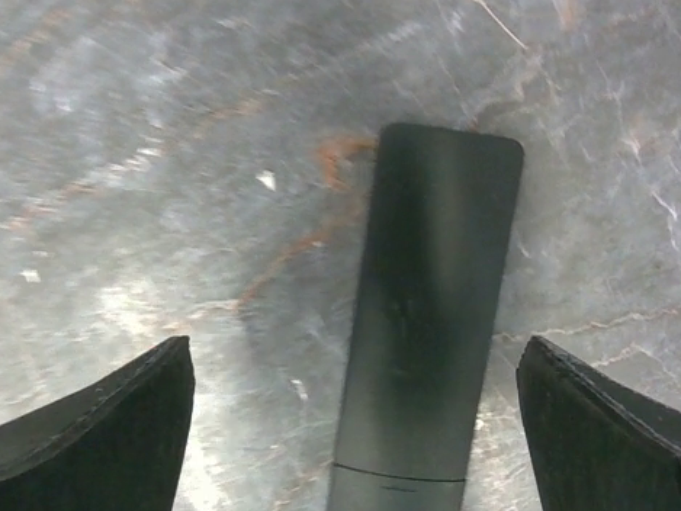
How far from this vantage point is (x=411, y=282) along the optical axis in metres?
0.167

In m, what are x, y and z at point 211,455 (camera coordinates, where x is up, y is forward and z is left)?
(-0.059, 0.185, 0.038)

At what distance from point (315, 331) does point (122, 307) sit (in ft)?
0.182

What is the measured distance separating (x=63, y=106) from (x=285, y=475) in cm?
12.1

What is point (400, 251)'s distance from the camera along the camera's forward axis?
0.546 feet

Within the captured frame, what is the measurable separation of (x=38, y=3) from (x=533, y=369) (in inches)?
6.15

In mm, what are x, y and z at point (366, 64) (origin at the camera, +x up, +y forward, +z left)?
(51, 169, -7)

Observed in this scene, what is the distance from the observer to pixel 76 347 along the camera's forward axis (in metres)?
0.182

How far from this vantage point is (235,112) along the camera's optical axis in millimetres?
172

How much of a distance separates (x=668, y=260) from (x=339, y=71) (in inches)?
4.16

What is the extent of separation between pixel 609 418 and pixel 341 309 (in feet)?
0.311

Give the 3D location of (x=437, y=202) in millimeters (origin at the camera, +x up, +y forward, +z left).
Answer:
(14, 162, -25)

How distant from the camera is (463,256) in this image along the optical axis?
0.539 feet

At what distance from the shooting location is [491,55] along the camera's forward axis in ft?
0.550

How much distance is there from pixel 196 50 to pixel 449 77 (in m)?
0.068

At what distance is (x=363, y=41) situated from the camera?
0.552 ft

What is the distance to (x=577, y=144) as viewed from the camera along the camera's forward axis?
0.170 meters

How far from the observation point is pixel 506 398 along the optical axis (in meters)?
0.180
